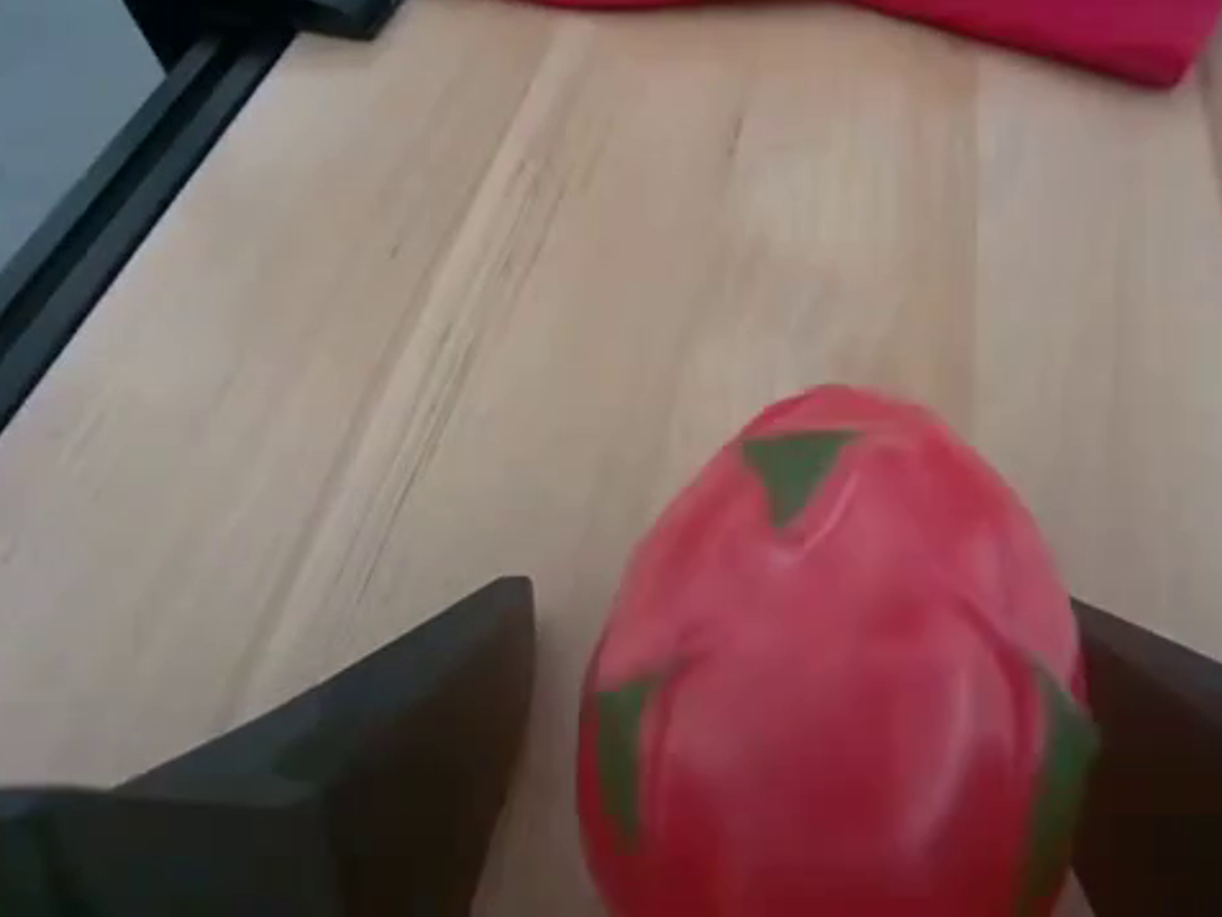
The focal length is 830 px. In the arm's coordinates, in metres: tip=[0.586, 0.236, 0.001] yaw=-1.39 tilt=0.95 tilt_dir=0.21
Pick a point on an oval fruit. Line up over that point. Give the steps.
Oval fruit: pixel (831, 664)
Where the gripper would land: (775, 601)
Error right in the picture ≈ 0.002 m
Error up in the picture ≈ -0.021 m
Picture right, in the arm's axes = (cos(yaw), sin(yaw)) = (cos(-1.39), sin(-1.39)) = (0.180, -0.984)
Picture up, in the arm's axes = (-sin(yaw), cos(yaw)) = (0.984, 0.180)
Move = error right * picture right + error up * picture up = 0.002 * (0.180, -0.984) + (-0.021) * (0.984, 0.180) = (-0.020, -0.006) m
Target = tip + move = (0.586, 0.236) + (-0.020, -0.006) = (0.566, 0.230) m
Length of the move = sqrt((-0.020)^2 + (-0.006)^2) = 0.021 m
Lined up before moving (within 0.02 m)? 0.021 >= 0.02, so no
